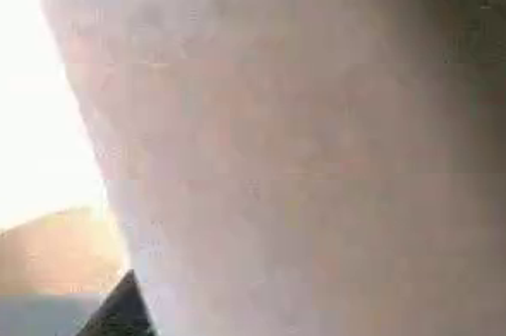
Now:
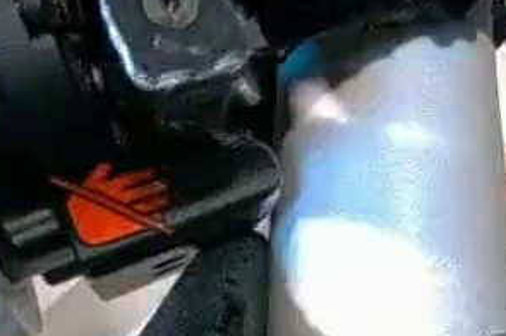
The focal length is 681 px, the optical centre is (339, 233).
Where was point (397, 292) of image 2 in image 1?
out of view
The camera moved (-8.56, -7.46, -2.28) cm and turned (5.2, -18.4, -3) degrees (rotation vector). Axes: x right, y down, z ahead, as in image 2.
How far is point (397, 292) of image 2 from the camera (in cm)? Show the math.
Match in image 1: out of view, so can't triangulate
Estimated depth ≈ 9.2 cm
